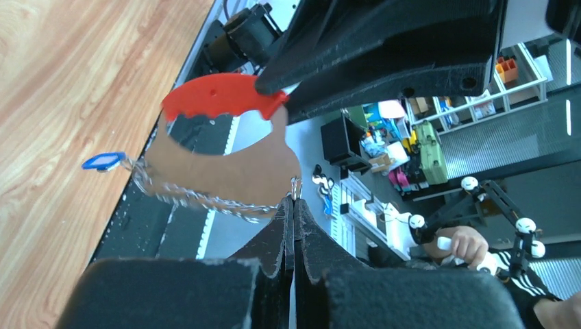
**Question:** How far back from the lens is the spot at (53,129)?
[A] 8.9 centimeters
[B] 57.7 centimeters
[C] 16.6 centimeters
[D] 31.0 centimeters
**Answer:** D

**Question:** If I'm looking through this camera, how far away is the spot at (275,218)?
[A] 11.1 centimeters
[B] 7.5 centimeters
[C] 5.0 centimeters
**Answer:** A

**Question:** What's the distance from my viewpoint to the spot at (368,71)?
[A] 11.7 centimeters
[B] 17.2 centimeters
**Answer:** B

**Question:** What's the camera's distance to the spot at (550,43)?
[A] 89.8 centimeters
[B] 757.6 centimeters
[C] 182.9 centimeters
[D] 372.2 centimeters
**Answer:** D

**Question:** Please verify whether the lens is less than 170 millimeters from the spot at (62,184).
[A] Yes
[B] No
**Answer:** B

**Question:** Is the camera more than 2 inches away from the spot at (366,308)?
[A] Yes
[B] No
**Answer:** B

